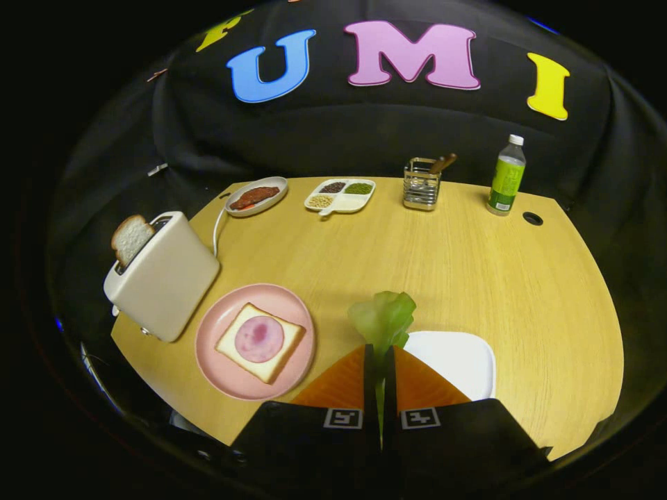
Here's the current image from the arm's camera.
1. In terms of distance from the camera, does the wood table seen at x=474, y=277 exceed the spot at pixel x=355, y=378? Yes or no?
yes
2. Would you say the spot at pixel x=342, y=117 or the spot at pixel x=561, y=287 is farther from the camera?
the spot at pixel x=342, y=117
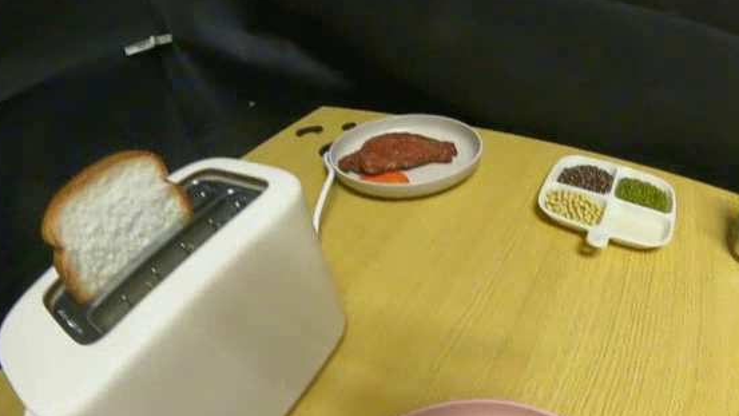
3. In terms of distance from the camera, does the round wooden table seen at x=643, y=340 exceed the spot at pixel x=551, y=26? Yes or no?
no
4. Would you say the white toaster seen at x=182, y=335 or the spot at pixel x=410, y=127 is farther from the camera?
the spot at pixel x=410, y=127
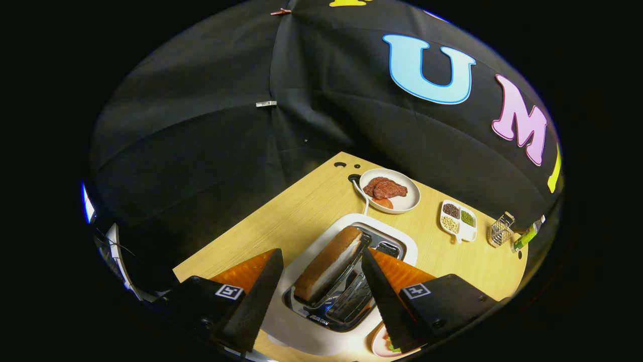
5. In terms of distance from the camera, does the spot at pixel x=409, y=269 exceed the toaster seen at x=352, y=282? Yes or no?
no
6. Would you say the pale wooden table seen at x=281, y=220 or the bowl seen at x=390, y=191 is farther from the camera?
the bowl
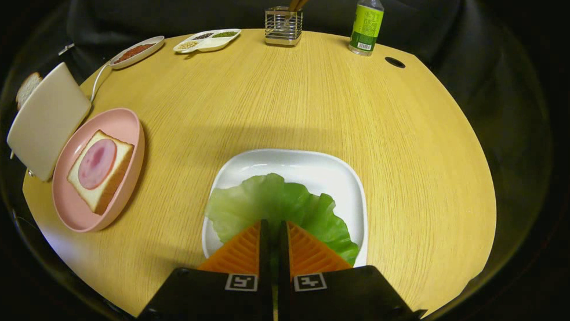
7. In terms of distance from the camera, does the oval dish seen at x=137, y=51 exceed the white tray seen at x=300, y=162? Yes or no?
yes
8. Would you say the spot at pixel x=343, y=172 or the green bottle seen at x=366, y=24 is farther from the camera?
the green bottle seen at x=366, y=24
